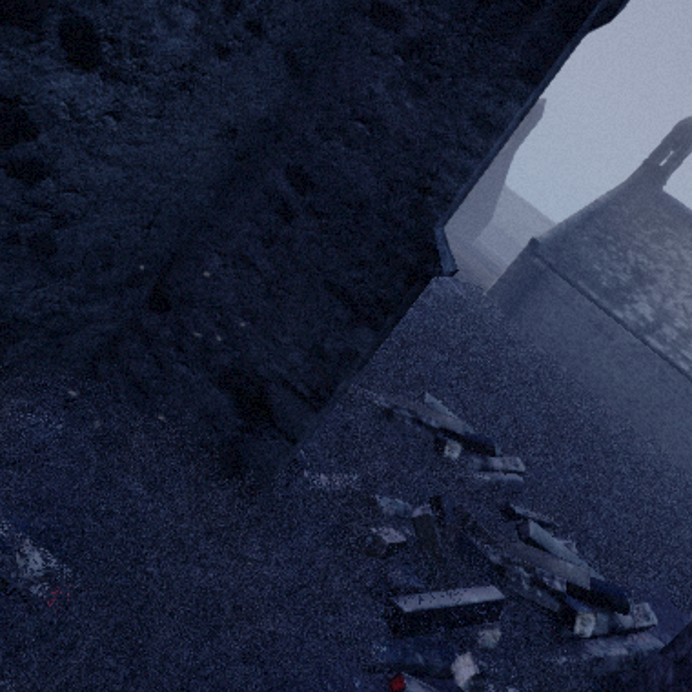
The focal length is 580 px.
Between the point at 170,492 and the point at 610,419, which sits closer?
the point at 170,492

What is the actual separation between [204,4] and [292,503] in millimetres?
2976

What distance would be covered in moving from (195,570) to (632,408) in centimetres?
2263

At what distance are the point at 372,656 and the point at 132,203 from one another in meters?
2.94

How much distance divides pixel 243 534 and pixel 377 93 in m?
2.59

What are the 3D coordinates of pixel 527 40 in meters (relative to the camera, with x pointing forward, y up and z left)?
(2.78, 1.58, -0.94)

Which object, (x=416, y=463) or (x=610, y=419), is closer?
(x=416, y=463)

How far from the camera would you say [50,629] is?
249cm

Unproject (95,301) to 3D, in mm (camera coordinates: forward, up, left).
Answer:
(3311, 266, 1362)

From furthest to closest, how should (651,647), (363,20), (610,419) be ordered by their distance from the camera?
(610,419), (651,647), (363,20)

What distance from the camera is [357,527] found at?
405cm

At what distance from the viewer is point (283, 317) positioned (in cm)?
344

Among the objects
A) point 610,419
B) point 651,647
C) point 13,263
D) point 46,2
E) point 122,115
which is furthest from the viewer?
point 610,419

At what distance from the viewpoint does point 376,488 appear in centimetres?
483

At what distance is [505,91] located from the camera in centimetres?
286

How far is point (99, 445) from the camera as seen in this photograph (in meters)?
3.51

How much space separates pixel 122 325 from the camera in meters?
3.63

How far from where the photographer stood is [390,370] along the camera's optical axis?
7844 millimetres

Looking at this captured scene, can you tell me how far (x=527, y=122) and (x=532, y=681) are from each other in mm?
47101

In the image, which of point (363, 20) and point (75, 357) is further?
point (75, 357)

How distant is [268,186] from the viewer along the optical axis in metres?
3.29

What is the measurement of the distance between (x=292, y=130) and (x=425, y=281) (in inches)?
47.1

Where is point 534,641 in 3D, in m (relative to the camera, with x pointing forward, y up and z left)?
(5.00, -2.40, -1.57)
